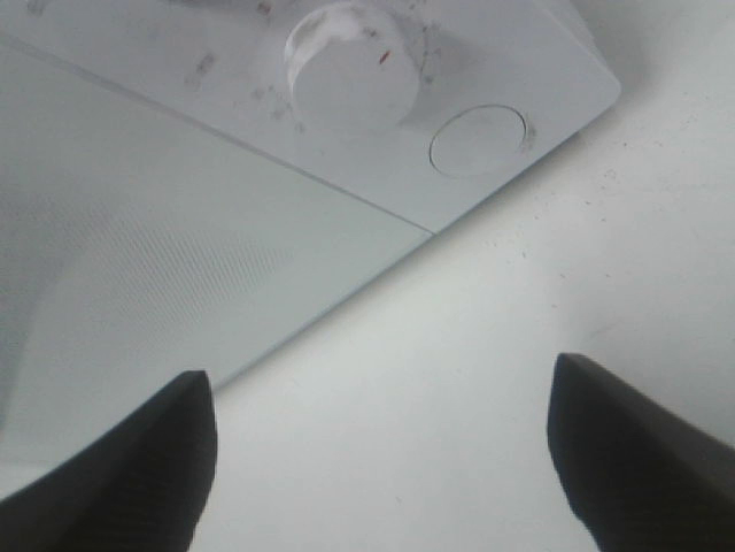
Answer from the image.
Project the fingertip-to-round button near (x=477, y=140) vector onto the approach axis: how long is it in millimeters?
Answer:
Something like 106 millimeters.
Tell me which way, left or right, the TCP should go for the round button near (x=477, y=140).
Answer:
Right, judging by the image.
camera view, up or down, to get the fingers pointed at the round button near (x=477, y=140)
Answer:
It has to go up to point at the round button near (x=477, y=140).
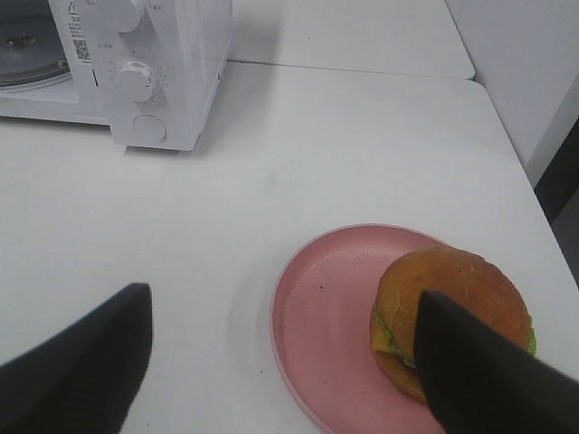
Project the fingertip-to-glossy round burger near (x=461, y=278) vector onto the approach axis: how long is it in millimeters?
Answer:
Something like 150 millimeters.
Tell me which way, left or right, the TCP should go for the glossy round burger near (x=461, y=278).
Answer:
Right, judging by the image.
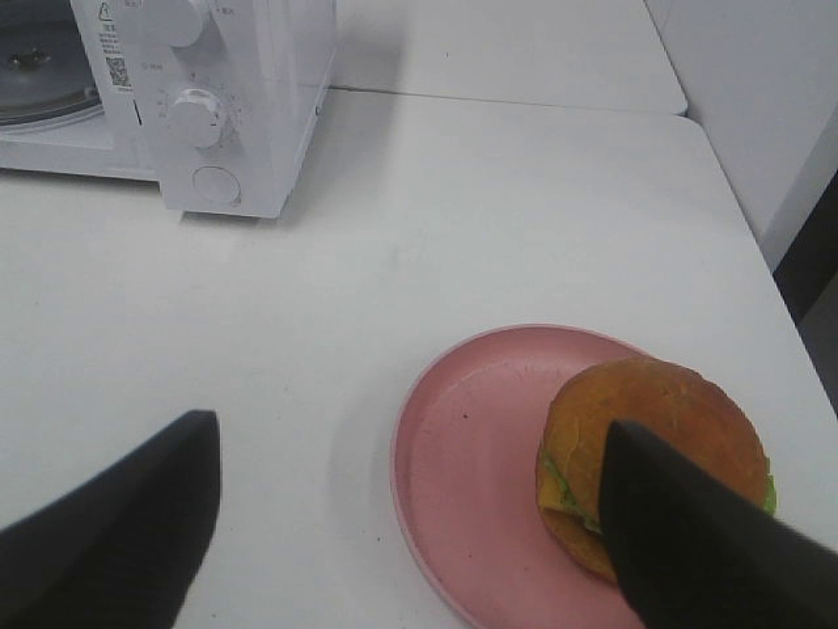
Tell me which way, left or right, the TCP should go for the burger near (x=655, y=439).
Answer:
Right, judging by the image.
